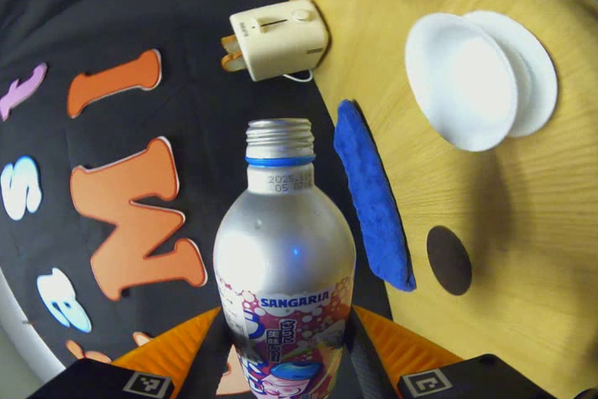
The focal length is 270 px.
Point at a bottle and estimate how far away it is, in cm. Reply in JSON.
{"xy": [284, 255], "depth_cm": 9.2}
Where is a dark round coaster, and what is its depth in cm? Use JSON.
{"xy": [451, 263], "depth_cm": 23.6}
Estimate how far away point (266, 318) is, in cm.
9.6
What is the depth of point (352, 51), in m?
0.32
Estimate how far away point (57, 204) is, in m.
0.54
